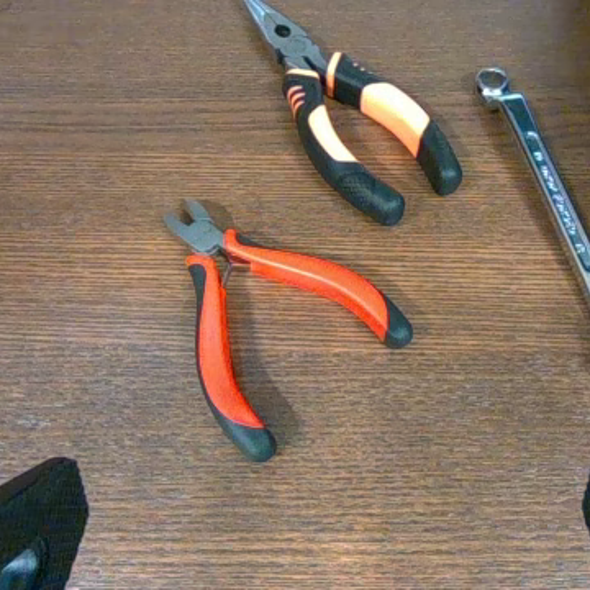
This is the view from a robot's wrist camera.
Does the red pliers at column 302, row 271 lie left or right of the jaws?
Left for the red pliers at column 302, row 271.
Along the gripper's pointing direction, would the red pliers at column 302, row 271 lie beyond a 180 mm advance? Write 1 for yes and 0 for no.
0
